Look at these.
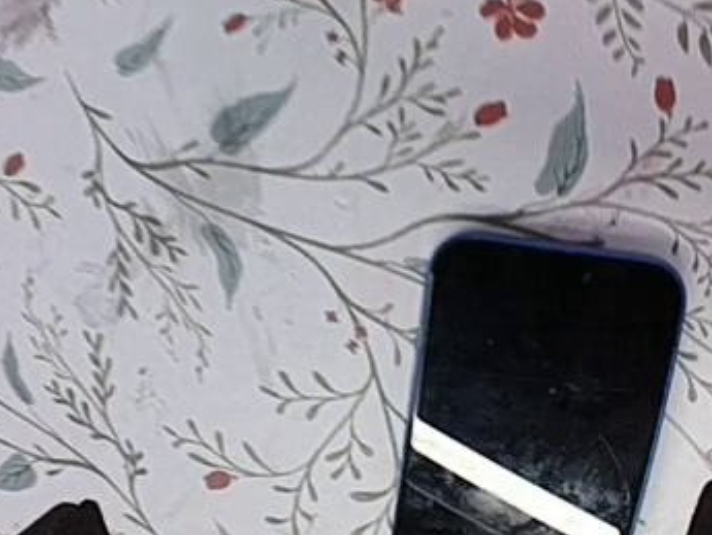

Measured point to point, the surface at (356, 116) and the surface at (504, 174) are 4.6 centimeters apart.
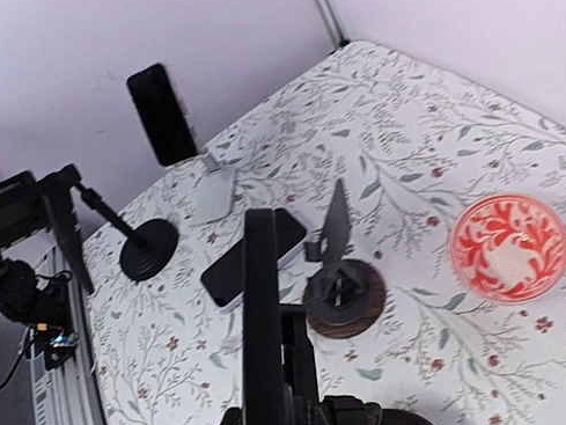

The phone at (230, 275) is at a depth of 48.8 centimeters.
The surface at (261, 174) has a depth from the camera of 60.9 centimeters.
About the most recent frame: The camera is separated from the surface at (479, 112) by 49.6 centimeters.
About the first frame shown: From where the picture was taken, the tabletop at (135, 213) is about 22.3 centimeters away.
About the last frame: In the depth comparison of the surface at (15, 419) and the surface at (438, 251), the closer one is the surface at (438, 251).
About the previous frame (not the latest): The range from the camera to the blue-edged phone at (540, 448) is 19.0 centimeters.
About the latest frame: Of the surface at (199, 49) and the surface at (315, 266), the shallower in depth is the surface at (315, 266).
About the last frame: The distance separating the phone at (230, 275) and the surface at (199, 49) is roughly 45.5 centimeters.
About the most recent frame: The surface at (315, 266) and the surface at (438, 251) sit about 14.3 centimeters from each other.
